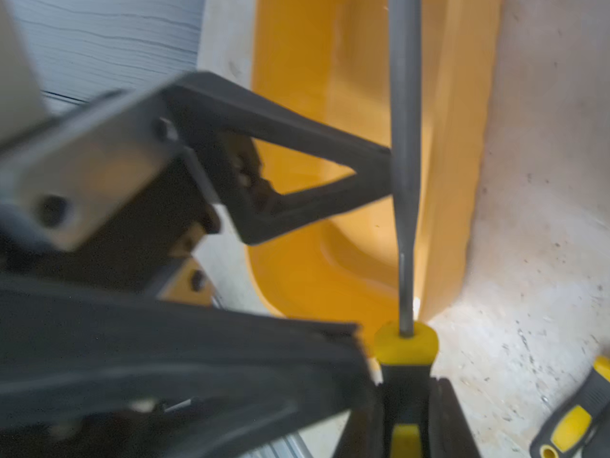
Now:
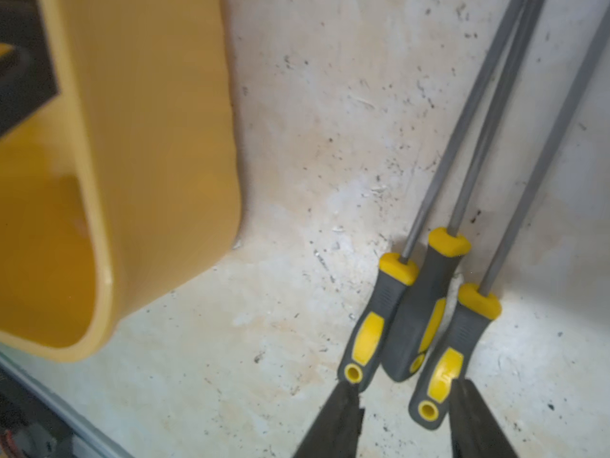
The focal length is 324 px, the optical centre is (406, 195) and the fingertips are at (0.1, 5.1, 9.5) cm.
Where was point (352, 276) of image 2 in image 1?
[553, 363]
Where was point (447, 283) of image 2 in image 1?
out of view
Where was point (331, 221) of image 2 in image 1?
[542, 310]
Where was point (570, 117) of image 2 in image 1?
out of view
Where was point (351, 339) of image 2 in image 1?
[550, 422]
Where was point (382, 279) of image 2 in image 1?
[595, 379]
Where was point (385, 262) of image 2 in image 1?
[601, 365]
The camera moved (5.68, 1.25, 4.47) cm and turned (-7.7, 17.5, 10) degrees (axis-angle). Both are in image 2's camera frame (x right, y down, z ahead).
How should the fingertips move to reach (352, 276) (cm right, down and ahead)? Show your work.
Match in image 1: (553, 363)
Lens distortion: small
With the camera's turn undone = (553, 363) rotated by (7.7, -17.5, -10) degrees = (460, 283)
Parallax in x = 460 - 352 = 108 px
Pixels from centre = 460 - 406 = 54 px
Depth = (focal length × move right - pixels from centre × move ahead) / parallax = (324 × 5.68 - 54 × 4.47) / 108 = (1840.32 - 241.38) / 108 = 1598.94 / 108 = 14.8 cm
Right of the camera ≈ -2.5 cm
Down from the camera ≈ 3.4 cm
Offset = (right, down, depth) - fingertips = (-2.5, 3.4, 14.8) - (0.1, 5.1, 9.5) = (-2.6, -1.7, 5.3) cm
Between the fingers? no
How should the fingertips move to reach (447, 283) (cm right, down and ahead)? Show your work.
Match in image 1: out of view, so can't triangulate
Depth ≈ 12.0 cm
Right of the camera ≈ 1.5 cm
Down from the camera ≈ 3.0 cm
Offset = (right, down, depth) - fingertips = (1.5, 3.0, 12.0) - (0.1, 5.1, 9.5) = (1.4, -2.1, 2.5) cm
Between the fingers? no
